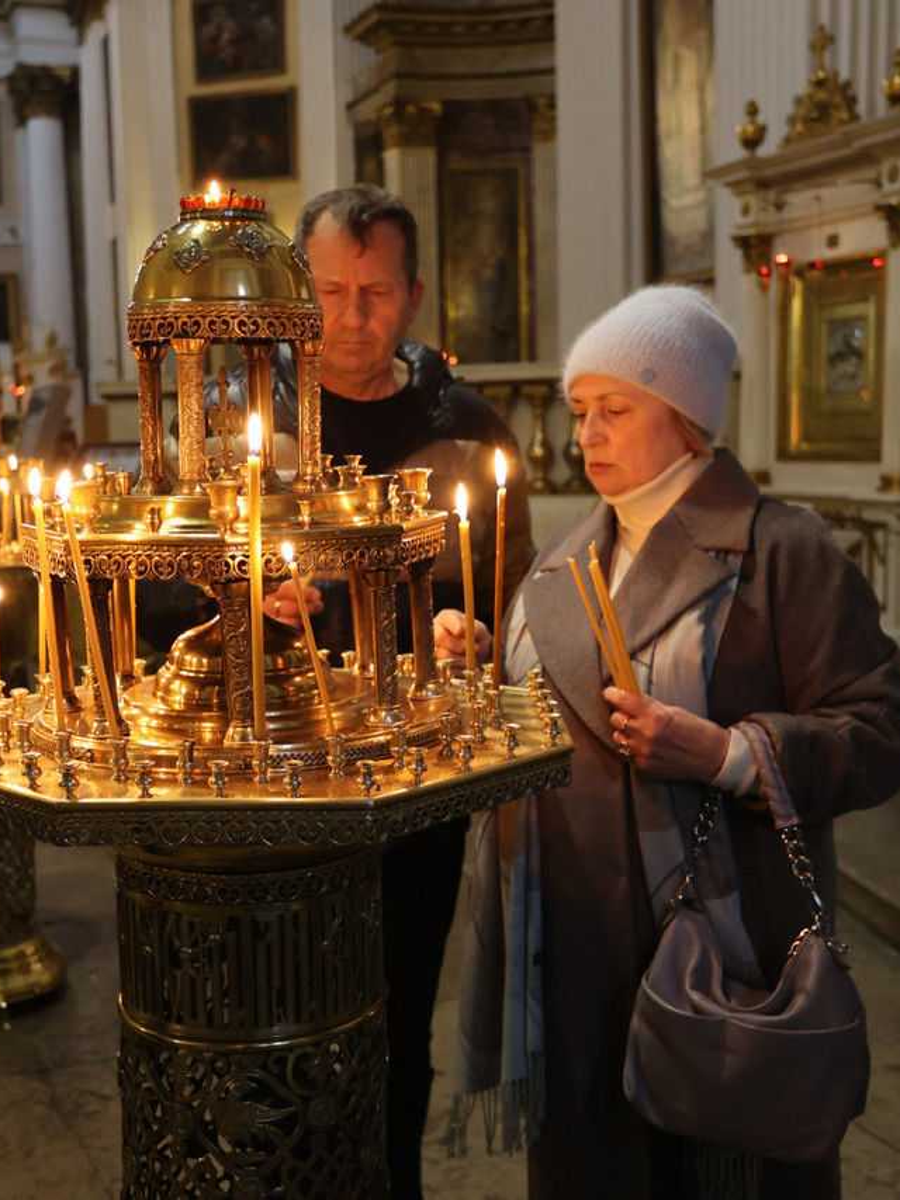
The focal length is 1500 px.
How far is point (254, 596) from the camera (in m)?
1.603
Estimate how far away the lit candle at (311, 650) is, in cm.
166.3
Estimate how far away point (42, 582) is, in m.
1.751
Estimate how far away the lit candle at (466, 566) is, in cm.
193.0
